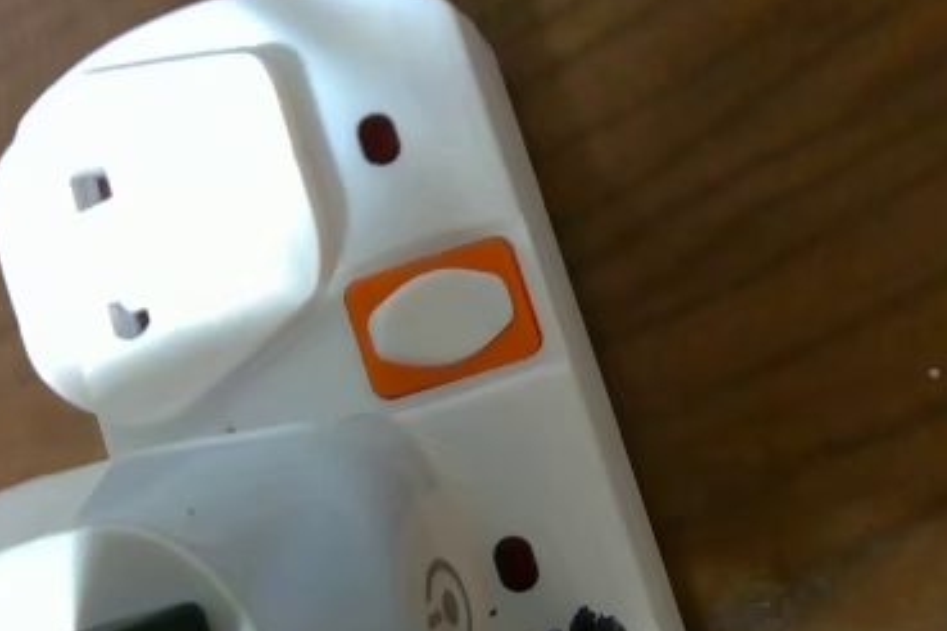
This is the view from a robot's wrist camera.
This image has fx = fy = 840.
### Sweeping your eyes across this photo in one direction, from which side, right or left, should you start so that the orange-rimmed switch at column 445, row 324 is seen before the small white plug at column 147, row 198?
right

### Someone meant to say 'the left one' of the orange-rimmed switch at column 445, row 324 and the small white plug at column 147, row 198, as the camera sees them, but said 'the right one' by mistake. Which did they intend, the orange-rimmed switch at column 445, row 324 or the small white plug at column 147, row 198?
the small white plug

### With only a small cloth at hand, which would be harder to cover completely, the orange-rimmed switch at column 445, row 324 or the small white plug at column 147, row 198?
the small white plug

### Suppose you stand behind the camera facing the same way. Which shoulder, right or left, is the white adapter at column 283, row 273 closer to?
left

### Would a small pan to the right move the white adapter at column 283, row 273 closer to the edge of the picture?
yes

